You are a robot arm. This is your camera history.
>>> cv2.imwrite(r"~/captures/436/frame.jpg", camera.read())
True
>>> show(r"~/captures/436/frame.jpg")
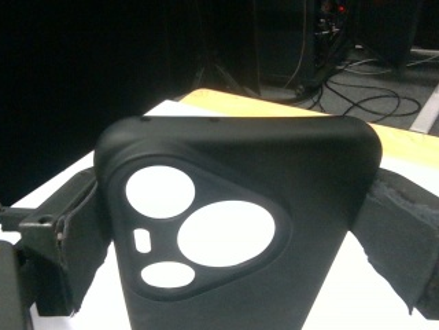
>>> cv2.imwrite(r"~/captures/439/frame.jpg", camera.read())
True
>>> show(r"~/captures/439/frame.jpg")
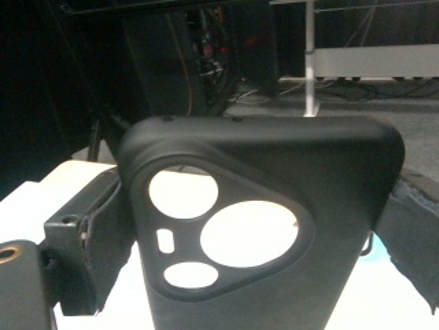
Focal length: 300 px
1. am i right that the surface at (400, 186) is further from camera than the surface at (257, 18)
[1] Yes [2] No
2
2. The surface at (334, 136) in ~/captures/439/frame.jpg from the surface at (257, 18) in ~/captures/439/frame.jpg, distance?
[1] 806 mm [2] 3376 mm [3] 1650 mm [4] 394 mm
3
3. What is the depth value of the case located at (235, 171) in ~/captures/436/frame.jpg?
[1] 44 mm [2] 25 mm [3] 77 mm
3
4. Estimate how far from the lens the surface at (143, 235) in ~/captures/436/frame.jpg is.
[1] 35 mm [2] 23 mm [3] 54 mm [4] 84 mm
4
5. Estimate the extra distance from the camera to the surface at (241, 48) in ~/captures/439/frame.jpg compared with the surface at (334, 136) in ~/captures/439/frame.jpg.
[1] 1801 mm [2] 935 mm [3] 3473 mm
1
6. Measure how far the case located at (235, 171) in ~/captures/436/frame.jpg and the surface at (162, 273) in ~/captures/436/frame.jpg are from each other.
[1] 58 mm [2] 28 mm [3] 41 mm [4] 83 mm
3
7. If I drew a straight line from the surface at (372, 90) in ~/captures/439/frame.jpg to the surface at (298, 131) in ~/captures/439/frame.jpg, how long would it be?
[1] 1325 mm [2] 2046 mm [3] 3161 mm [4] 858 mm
2
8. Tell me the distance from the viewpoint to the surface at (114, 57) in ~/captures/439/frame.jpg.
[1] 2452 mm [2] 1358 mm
2
